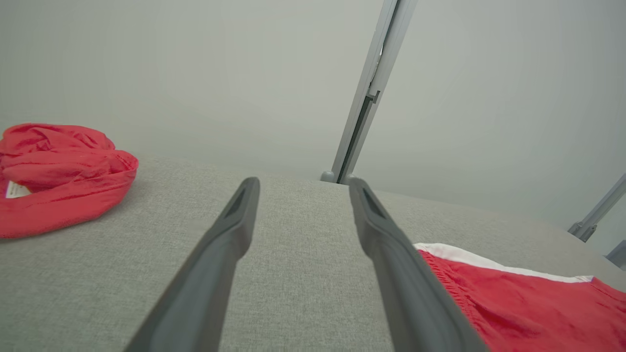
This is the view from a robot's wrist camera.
closest between the spot at (225, 268) and the spot at (55, 202)	The spot at (225, 268)
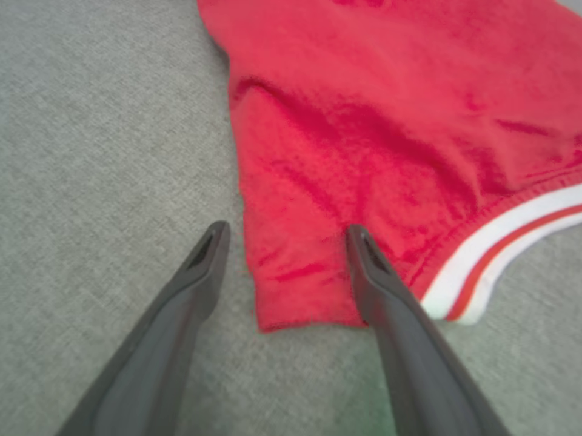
closest between the spot at (200, 356) and the spot at (279, 131)	The spot at (200, 356)
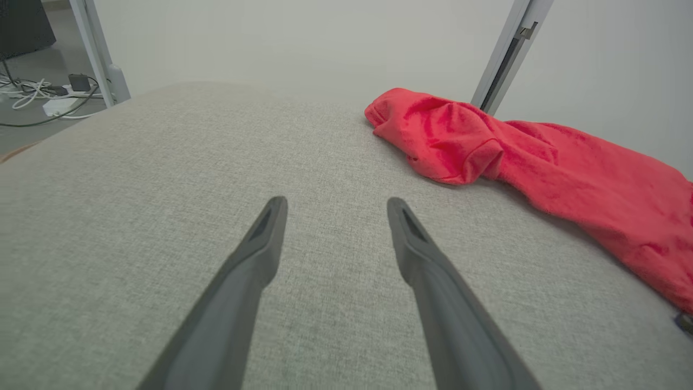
closest between the spot at (324, 24) and the spot at (107, 70)	The spot at (324, 24)
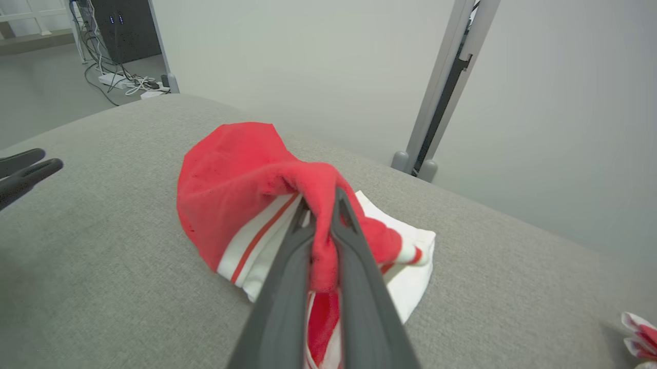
closest between the spot at (147, 176) and the spot at (433, 174)	The spot at (147, 176)
